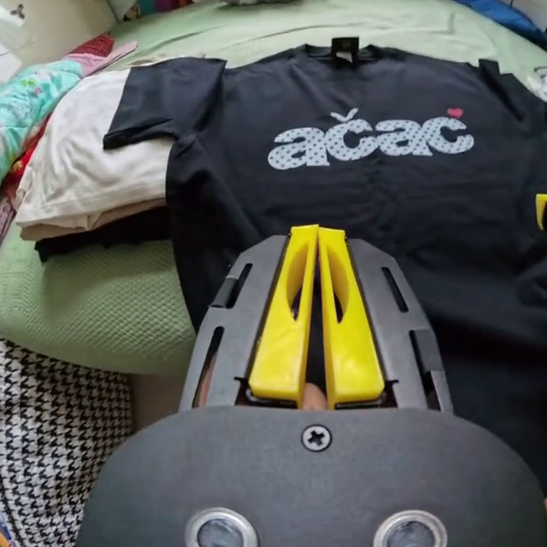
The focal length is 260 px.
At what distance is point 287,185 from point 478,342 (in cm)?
28.8

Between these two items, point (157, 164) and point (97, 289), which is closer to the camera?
point (157, 164)

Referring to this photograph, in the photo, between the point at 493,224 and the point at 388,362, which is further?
the point at 493,224

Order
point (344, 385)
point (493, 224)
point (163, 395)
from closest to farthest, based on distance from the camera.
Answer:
point (344, 385) → point (493, 224) → point (163, 395)

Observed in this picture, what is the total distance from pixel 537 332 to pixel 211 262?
372 mm

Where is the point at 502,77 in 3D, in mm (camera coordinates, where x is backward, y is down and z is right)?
(-272, -391, 446)

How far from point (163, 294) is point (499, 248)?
40.5cm

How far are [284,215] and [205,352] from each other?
237 millimetres

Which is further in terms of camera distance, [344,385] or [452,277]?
[452,277]

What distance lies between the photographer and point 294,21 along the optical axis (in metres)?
0.567

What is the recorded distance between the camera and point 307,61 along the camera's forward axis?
1.316ft

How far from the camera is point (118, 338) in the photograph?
310 millimetres

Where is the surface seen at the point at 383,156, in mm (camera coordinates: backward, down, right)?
(-296, -155, 144)

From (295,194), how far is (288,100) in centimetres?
19.9

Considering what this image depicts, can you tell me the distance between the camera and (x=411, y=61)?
1.195ft

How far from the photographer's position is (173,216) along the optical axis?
273 mm

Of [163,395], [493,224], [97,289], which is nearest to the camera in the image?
[493,224]

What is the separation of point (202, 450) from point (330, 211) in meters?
0.271

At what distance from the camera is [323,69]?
386 millimetres

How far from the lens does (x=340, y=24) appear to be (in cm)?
52.3

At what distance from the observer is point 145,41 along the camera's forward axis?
728 mm

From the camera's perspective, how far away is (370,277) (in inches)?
3.53

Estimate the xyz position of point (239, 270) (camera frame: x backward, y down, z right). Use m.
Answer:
(-0.100, -0.001, -0.013)
